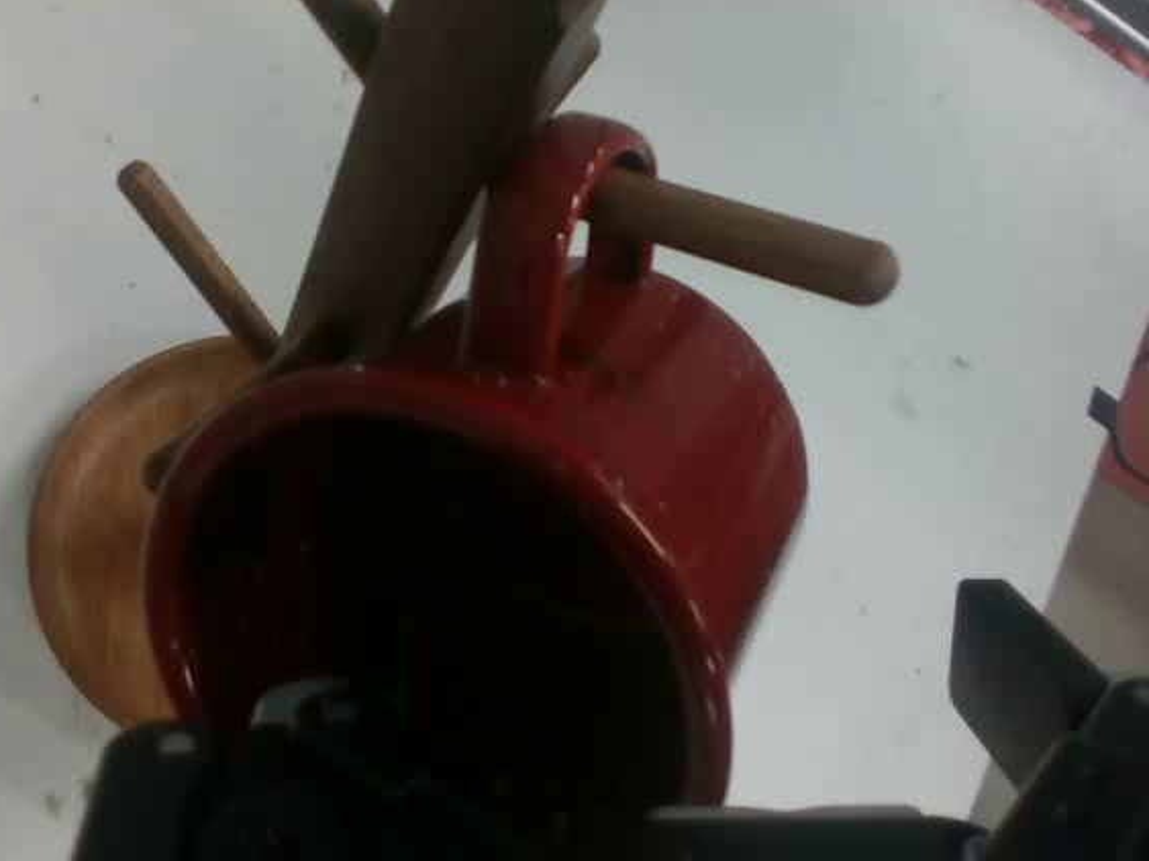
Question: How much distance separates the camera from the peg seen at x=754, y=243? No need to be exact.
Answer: about 17 centimetres

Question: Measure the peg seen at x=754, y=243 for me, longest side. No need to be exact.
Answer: about 5 centimetres

